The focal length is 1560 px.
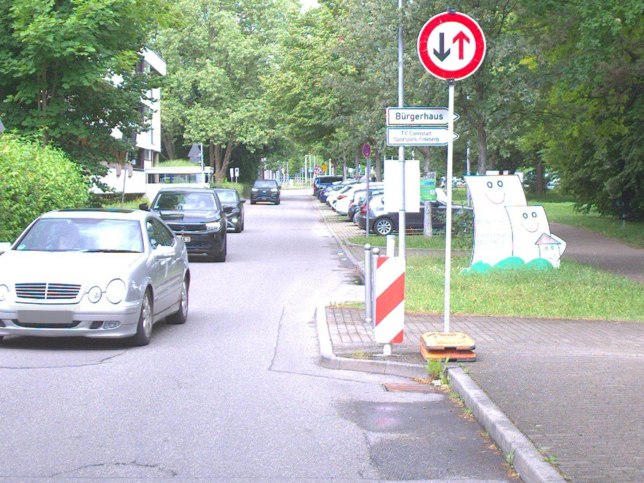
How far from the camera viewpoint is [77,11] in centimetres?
3579

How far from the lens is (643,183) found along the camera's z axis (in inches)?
1996

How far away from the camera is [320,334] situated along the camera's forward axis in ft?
56.3

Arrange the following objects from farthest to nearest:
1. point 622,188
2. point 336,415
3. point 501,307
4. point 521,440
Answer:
point 622,188 → point 501,307 → point 336,415 → point 521,440

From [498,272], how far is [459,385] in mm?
14649

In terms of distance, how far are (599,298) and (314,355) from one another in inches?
346

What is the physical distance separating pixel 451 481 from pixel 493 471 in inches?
15.3

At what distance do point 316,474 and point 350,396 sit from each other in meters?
3.32

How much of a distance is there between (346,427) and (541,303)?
10.7 metres

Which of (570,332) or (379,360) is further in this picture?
(570,332)

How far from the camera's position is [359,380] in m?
13.0

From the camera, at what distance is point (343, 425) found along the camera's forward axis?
10581 millimetres

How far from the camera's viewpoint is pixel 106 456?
9.21m

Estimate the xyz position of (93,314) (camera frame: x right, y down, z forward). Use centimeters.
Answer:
(-224, 72, 1536)

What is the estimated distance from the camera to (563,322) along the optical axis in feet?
63.7

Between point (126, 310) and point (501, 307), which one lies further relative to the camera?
point (501, 307)

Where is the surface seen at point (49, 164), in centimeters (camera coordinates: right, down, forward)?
(-533, -150, 3062)

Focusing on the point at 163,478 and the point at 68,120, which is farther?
the point at 68,120

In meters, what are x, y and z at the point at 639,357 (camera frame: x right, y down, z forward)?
(2.92, 1.06, 14.38)

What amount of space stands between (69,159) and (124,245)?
1499cm

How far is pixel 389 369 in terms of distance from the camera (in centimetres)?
1329

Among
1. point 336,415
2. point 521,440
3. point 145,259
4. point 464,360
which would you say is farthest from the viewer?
point 145,259

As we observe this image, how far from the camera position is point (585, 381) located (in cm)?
1187
